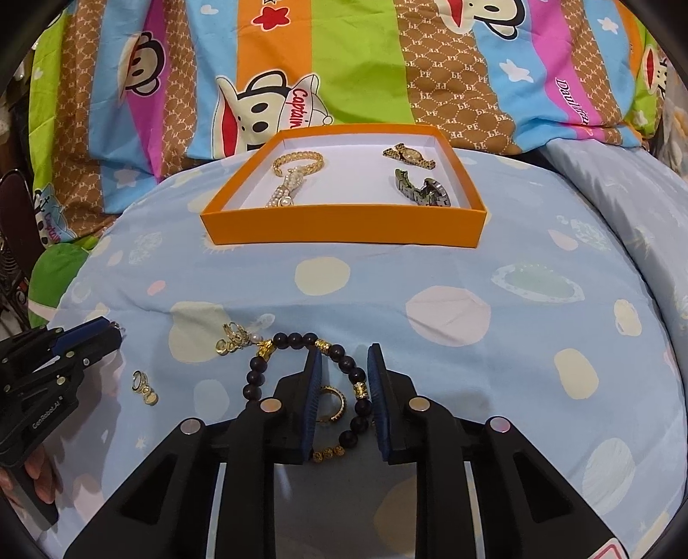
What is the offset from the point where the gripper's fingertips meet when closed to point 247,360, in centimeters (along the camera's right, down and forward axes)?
(-5.4, 0.2, 0.4)

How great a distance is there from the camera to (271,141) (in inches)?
11.09

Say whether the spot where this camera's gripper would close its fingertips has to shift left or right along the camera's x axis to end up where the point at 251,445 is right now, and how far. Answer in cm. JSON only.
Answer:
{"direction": "left", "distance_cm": 2.6}

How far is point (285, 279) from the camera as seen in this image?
0.167 m

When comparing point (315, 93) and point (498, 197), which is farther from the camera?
point (315, 93)

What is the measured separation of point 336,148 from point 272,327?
0.855 ft

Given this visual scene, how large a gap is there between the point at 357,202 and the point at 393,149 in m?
0.119

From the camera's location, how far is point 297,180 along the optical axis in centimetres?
24.3

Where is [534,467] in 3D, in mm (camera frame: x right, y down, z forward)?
(50, 47, 45)

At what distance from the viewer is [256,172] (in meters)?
0.255

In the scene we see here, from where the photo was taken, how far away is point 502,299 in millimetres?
139

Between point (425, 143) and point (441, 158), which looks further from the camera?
point (425, 143)

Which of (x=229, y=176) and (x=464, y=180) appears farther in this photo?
(x=229, y=176)

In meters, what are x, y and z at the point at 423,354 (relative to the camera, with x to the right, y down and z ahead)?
(0.039, 0.032, 0.125)

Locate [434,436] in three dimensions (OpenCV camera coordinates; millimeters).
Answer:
(24, 40, 61)

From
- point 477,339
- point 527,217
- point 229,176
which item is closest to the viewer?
point 477,339

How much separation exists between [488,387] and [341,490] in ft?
0.270

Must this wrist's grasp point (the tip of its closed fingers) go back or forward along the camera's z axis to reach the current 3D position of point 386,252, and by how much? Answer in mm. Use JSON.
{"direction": "forward", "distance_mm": 44}

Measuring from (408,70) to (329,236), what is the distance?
1.117 feet

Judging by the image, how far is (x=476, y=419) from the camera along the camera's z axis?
100mm

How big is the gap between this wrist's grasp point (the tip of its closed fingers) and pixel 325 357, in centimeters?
1.1

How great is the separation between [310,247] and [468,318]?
113mm

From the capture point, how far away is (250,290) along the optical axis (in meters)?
0.164

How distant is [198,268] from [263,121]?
289 mm

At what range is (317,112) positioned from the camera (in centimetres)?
35.7

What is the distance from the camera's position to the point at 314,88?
32.8 centimetres

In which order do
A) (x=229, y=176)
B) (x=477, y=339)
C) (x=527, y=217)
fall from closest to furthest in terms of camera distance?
1. (x=477, y=339)
2. (x=527, y=217)
3. (x=229, y=176)
